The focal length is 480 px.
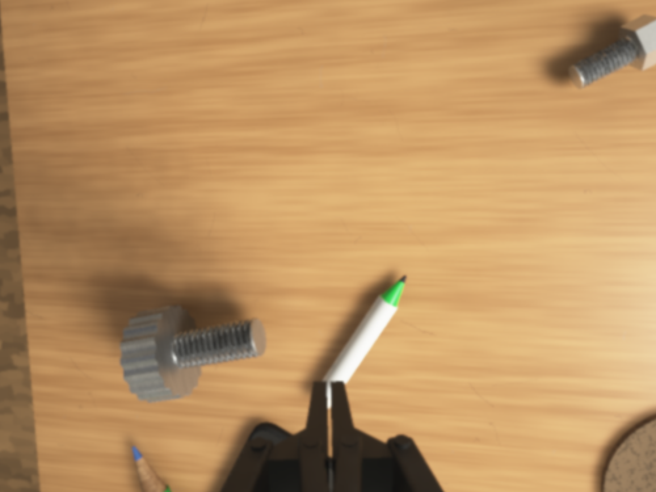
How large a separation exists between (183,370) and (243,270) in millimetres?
61

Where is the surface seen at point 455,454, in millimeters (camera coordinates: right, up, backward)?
(68, -111, -256)

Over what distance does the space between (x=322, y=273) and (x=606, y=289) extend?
0.462ft

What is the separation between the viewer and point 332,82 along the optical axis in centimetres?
24.3

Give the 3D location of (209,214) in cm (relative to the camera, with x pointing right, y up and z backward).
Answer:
(-6.6, 1.8, -26.4)

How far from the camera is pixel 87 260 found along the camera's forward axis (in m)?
0.281

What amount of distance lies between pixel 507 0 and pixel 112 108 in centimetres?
21.4

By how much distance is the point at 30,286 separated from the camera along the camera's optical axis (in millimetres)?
290

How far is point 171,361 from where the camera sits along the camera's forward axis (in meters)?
0.240

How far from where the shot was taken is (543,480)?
0.250 m

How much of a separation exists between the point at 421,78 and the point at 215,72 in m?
0.108

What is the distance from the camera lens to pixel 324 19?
0.240 meters

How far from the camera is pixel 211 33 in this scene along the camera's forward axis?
0.250 meters

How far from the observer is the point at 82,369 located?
291mm

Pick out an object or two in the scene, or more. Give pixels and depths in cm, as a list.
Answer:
- marker (365,335): 24.5 cm
- bolt (177,349): 24.3 cm
